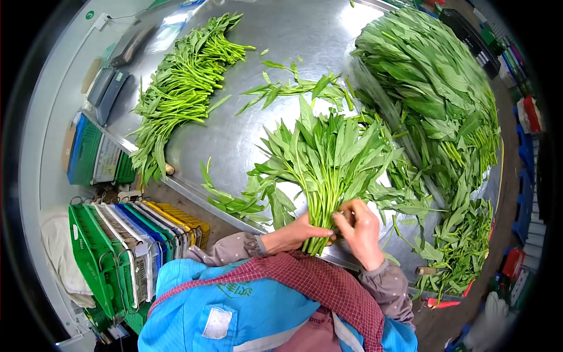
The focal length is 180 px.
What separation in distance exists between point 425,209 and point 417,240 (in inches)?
3.69

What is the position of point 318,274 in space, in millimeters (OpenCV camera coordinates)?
(67, 150, 254)

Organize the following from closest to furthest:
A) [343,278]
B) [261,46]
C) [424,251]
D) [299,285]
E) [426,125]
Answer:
[299,285] → [343,278] → [426,125] → [424,251] → [261,46]

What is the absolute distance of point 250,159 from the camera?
0.479m

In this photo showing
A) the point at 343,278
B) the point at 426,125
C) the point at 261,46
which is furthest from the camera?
the point at 261,46

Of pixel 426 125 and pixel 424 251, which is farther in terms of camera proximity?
pixel 424 251

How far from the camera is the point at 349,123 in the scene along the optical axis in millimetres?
426

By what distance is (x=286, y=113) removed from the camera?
472 millimetres

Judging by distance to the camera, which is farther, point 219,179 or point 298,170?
point 219,179

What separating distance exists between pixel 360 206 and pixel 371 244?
71 millimetres

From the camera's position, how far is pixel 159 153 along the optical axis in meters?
0.489

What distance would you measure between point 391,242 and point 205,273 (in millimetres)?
464

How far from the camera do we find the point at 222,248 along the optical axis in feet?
1.024

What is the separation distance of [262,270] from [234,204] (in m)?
0.274

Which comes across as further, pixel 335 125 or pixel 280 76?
pixel 280 76

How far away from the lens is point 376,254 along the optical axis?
262 mm

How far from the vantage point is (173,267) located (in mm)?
254

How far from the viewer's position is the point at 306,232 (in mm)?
329

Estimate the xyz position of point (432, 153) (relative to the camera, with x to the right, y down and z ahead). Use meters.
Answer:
(0.366, -0.061, 0.296)

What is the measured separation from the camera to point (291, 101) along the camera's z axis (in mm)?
475

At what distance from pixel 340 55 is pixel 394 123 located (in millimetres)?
283

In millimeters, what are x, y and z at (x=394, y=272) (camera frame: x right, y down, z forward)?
(210, 164, 237)

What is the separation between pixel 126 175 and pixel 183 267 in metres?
1.781
